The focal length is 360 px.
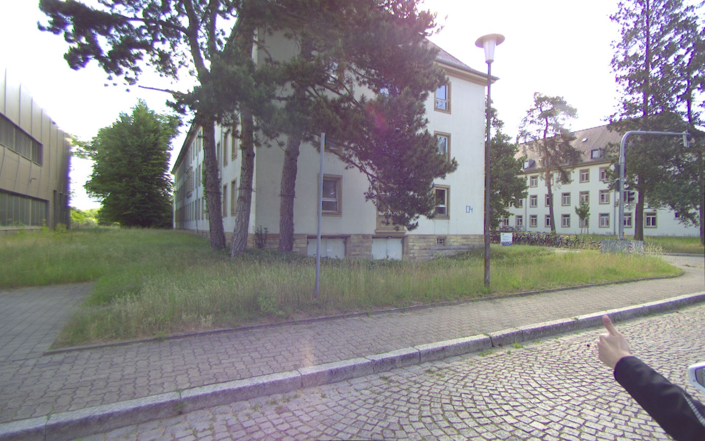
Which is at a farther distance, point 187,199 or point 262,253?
point 187,199

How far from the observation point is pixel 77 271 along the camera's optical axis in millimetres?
8968

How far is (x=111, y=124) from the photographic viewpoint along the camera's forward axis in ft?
146

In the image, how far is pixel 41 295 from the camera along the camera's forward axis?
706cm

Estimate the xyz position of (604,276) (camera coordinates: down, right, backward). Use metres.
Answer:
(1.41, 6.86, -9.95)

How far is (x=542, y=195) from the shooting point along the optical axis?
212 feet

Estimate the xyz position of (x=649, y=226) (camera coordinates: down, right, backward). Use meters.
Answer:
(0.44, 41.43, -50.96)

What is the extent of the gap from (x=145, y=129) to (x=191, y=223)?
42.5 ft

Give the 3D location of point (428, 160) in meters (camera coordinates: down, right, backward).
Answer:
(-1.87, 2.29, -11.27)

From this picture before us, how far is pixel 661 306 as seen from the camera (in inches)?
303

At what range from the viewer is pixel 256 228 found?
60.1ft

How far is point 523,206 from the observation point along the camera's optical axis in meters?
68.0

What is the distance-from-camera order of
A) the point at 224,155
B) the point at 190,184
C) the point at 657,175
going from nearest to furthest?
the point at 224,155 → the point at 657,175 → the point at 190,184

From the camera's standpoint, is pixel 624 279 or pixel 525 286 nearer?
pixel 525 286

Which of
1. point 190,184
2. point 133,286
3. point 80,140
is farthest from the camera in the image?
point 80,140

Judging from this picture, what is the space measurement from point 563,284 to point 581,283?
0.68m

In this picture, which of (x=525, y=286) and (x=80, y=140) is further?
(x=80, y=140)

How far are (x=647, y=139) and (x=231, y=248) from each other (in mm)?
31175

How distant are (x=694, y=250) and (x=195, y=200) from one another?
43356 mm

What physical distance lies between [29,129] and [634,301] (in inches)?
1358

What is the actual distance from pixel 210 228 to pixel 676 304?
1448cm

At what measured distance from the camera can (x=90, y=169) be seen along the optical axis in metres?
46.0

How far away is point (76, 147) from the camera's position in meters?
71.6
